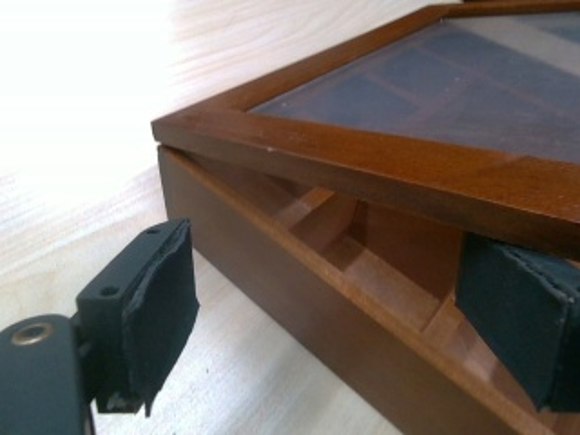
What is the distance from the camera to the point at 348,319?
0.14 meters

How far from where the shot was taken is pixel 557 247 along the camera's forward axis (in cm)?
7.3

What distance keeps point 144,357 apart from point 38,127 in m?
0.23

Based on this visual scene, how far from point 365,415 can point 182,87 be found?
0.25 m

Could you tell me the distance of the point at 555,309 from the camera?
6.4 centimetres

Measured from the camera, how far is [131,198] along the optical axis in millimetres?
215

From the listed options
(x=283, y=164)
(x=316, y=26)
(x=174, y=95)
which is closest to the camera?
(x=283, y=164)

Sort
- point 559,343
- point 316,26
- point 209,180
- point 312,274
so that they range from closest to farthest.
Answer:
point 559,343 < point 312,274 < point 209,180 < point 316,26

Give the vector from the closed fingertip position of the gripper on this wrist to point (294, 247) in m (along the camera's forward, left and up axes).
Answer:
(0.026, 0.008, -0.003)

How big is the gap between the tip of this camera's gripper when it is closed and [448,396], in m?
0.06

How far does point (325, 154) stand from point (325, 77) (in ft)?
0.45

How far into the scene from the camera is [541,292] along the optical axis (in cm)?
6.7

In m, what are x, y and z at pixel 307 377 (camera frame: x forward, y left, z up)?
(0.161, -0.007, -0.066)

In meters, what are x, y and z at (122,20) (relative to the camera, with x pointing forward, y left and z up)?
(0.355, 0.153, 0.179)

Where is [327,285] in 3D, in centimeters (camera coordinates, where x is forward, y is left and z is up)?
(13.3, -1.2, -2.3)

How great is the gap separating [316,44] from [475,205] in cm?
33.6

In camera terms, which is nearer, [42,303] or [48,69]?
[42,303]

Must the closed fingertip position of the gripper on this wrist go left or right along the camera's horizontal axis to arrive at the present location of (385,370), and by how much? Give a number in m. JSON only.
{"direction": "right", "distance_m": 0.024}

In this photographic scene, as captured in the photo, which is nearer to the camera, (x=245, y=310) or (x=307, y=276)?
(x=307, y=276)

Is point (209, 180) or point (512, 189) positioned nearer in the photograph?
point (512, 189)

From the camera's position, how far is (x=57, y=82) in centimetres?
27.8

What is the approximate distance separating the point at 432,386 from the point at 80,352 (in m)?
0.10

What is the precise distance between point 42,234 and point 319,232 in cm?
13.6

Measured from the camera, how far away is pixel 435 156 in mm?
95

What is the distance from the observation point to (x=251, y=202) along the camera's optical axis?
15.4 centimetres

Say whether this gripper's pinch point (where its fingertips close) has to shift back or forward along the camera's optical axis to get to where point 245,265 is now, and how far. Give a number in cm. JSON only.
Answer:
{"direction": "forward", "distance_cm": 5.3}

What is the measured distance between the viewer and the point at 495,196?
7.8 cm
